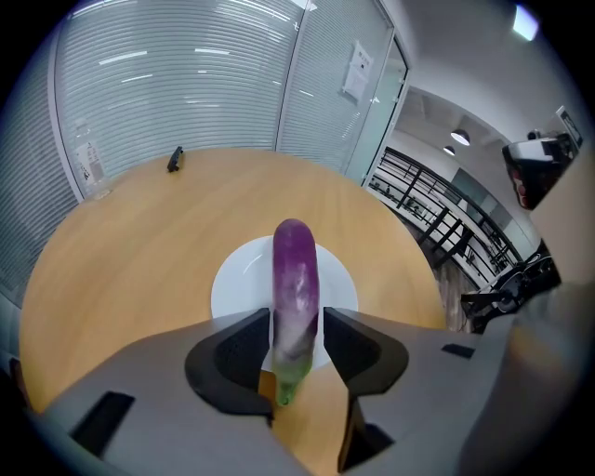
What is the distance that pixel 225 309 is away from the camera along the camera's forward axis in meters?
0.118

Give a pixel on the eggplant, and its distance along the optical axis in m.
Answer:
(296,288), 0.102 m

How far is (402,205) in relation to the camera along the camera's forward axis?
86.27 inches

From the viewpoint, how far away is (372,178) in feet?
7.614

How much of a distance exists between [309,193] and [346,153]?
1.414m

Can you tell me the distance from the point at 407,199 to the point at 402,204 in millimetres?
149

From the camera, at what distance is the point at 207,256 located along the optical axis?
162mm

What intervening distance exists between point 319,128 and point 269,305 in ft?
4.032

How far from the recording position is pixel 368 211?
0.339 m

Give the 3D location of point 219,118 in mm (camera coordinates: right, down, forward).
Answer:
(-366, -574, 497)

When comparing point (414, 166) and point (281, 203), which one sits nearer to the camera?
point (281, 203)

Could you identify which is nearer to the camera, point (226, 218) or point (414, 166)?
point (226, 218)

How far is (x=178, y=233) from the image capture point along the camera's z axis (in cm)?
17.4

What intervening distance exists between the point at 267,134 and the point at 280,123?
4.18 inches

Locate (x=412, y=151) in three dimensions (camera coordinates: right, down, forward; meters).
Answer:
(4.033, -3.085, 3.625)

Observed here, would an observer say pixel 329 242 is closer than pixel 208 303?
No

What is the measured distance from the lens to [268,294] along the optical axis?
0.451ft

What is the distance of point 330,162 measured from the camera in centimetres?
128.5
